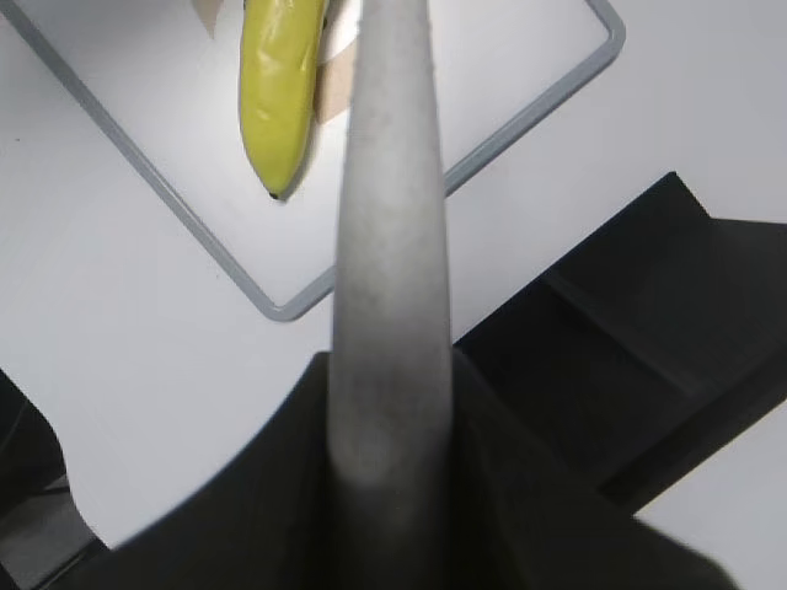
Straight-line range from the fingertips to the banana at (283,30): 19 cm.
